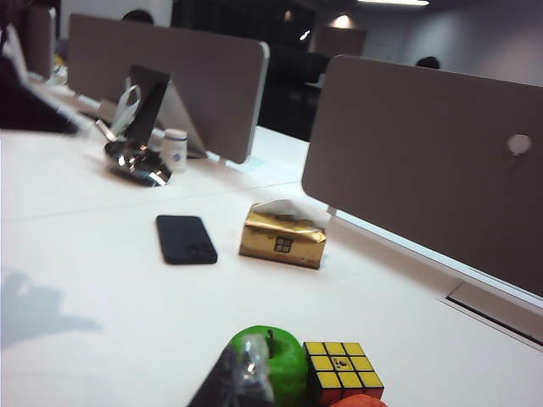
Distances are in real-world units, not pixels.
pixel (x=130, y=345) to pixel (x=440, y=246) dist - 58 cm
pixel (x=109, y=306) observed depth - 45 cm
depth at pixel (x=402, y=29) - 430 cm
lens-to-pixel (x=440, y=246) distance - 74 cm
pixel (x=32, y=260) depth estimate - 50 cm
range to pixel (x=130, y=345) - 40 cm
